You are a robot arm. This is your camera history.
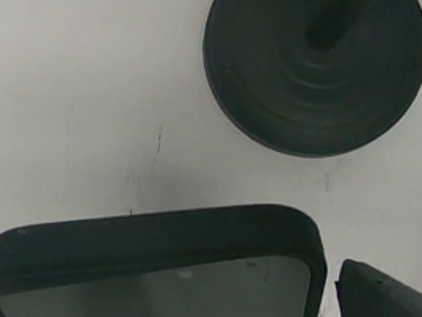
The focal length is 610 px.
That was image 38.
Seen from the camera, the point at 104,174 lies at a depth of 30.9 centimetres.
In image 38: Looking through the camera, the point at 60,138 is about 31.0 centimetres away.
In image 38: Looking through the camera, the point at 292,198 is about 31.4 centimetres away.
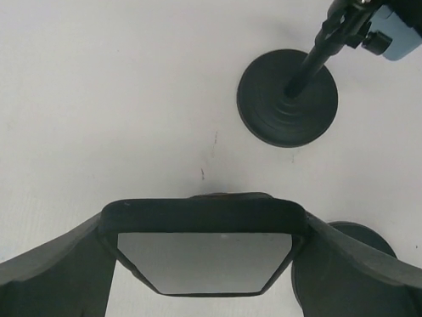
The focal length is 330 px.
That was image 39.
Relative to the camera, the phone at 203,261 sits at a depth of 13.2 centimetres.
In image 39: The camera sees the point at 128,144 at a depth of 36.0 centimetres.
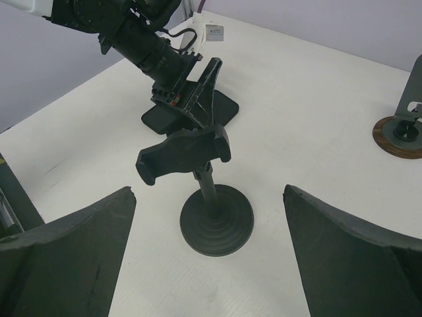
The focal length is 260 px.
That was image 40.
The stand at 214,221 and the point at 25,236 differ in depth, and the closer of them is the point at 25,236.
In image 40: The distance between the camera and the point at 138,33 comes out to 34.2 centimetres.
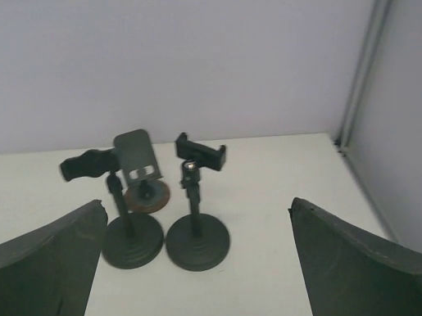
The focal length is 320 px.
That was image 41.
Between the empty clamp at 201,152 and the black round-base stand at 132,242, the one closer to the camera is the empty clamp.
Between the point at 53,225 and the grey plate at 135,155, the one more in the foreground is the point at 53,225.
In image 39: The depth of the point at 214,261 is 13.2 centimetres.
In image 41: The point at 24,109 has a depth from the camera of 69.8 centimetres.
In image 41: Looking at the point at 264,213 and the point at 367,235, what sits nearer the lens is the point at 367,235.
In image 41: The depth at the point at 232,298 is 46.9 centimetres.
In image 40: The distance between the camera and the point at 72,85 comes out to 73.8 centimetres.
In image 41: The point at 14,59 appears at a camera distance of 62.0 centimetres.
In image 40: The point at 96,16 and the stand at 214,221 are 30.6 centimetres apart.
